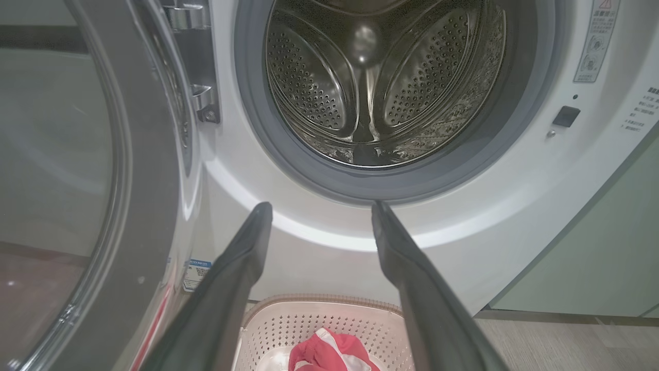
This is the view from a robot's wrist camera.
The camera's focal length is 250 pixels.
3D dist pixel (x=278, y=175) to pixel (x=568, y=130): 363 mm
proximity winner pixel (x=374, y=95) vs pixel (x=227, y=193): pixel (x=227, y=193)
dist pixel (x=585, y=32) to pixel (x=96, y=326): 507 mm
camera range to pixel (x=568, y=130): 287 mm
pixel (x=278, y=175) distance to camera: 351 mm
